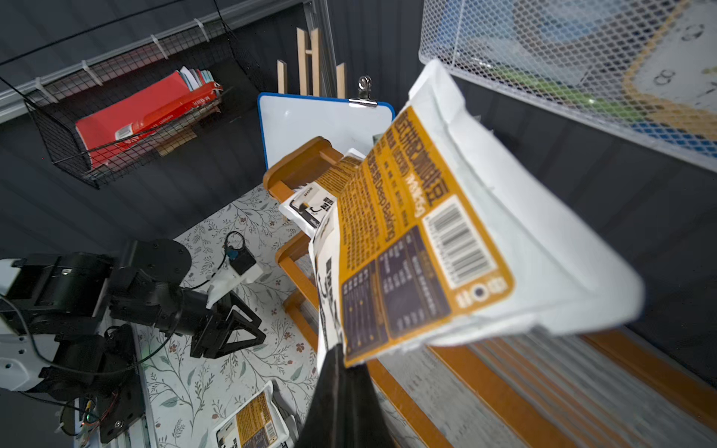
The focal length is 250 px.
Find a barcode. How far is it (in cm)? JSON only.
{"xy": [466, 262], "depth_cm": 6.7}
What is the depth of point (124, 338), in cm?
54.2
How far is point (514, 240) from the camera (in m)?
0.064
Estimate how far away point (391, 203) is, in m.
0.097
